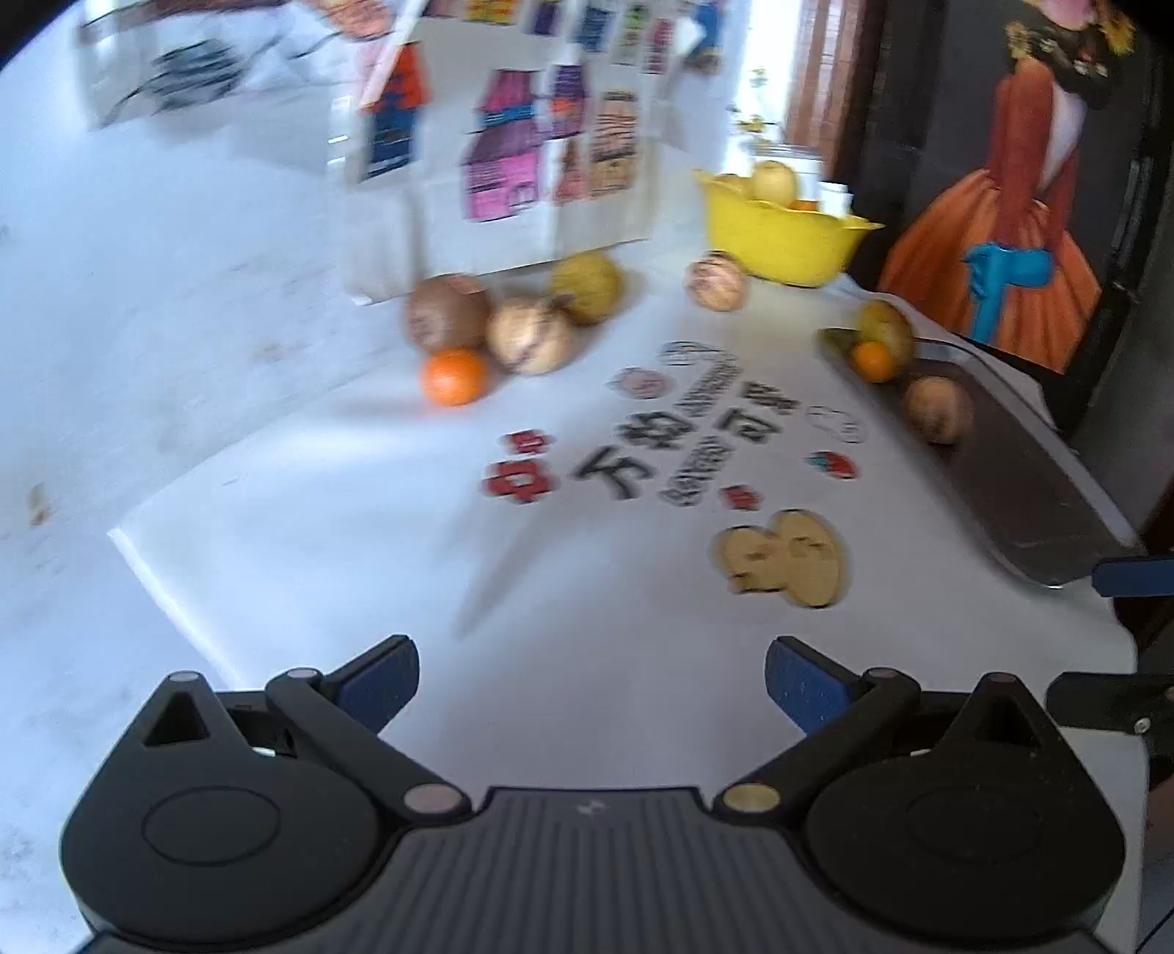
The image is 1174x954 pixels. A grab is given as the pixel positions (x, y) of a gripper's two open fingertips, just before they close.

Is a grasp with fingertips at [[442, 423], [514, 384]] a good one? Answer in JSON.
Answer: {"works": false, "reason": "slips"}

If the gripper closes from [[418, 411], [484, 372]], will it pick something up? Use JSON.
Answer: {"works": true}

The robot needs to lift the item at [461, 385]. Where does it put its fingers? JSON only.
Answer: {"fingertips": [[415, 401], [496, 384]]}

